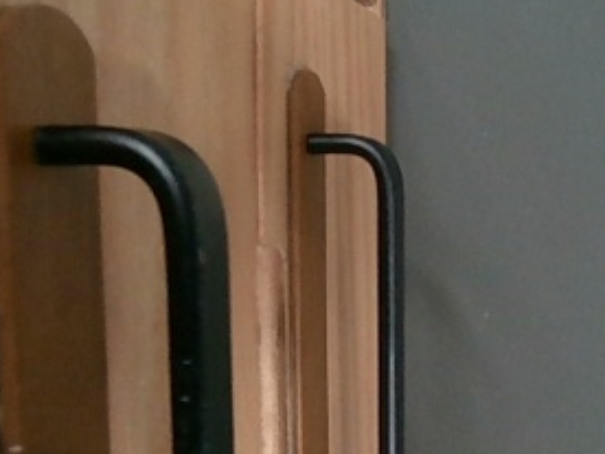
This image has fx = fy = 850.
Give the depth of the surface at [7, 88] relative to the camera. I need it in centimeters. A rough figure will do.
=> About 15 cm
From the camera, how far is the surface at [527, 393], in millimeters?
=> About 404 mm
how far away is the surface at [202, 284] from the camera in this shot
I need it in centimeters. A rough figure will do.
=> About 15 cm
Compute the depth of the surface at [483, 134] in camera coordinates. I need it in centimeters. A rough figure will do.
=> About 40 cm
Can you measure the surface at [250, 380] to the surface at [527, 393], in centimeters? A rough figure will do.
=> About 20 cm
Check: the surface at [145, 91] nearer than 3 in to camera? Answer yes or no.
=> No
